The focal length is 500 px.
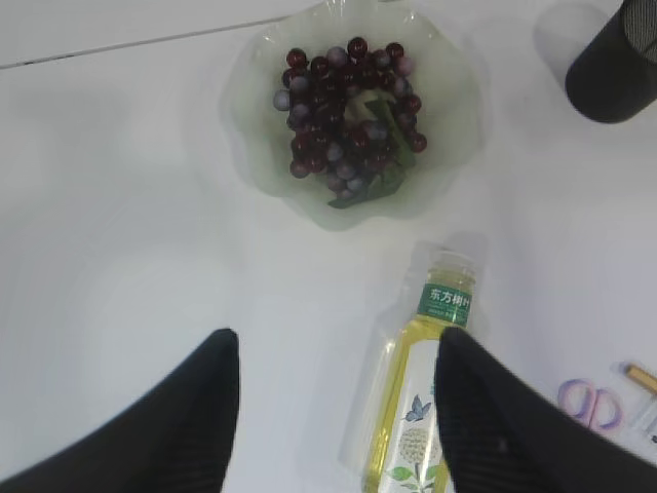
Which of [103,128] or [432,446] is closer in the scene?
[432,446]

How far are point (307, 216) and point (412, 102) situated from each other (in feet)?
0.471

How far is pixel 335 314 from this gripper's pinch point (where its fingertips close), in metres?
0.343

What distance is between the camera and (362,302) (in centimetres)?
46.2

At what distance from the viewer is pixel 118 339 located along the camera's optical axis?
0.460m

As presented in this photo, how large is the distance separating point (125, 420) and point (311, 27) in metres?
0.450

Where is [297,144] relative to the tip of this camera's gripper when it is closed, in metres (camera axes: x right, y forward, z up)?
(-0.030, 0.319, 0.106)

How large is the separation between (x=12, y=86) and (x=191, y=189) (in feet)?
0.715

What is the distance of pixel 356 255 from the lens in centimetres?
47.2

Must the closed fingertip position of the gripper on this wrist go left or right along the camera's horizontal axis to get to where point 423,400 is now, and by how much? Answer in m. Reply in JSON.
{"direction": "right", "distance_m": 0.069}

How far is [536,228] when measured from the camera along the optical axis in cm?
47.4

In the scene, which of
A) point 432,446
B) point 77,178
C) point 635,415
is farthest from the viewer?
point 77,178

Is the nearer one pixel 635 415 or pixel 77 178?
pixel 635 415

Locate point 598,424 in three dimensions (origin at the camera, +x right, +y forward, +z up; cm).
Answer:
(23.0, 43.4, -16.6)

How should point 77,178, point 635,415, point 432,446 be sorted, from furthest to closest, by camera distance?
1. point 77,178
2. point 635,415
3. point 432,446

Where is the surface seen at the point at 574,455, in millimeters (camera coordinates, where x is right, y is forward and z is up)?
(33, 70, -31)

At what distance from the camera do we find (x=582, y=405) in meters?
0.438

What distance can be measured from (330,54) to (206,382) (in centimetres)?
40.8

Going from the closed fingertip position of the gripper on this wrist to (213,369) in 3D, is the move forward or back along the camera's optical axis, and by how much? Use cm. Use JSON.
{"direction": "back", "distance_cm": 2.4}

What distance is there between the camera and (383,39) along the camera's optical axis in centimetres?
48.0

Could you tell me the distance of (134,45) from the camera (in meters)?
0.526

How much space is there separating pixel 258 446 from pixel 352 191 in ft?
0.773

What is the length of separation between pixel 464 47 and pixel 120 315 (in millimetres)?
425

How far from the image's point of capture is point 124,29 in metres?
0.531

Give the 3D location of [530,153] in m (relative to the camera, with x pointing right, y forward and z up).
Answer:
(0.194, 0.491, 0.074)

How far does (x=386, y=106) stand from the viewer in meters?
0.463
